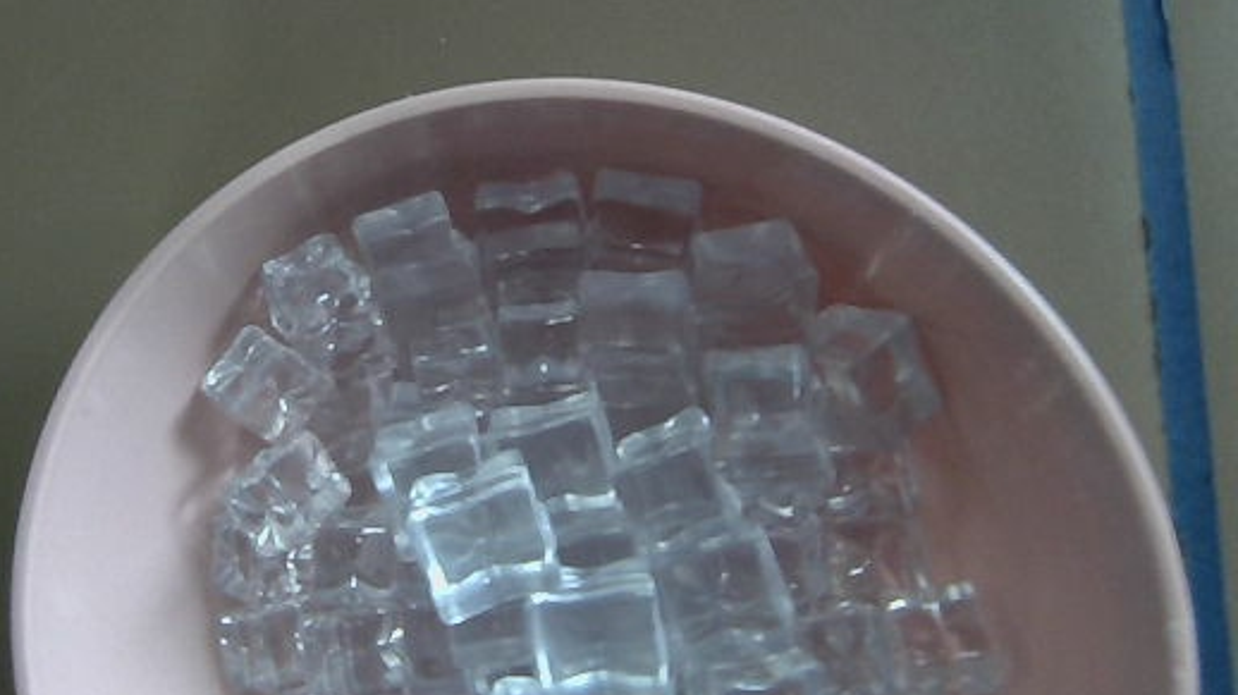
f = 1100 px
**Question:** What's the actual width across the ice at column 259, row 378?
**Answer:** 2.3 cm

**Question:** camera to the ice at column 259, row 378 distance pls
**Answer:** 24.1 cm

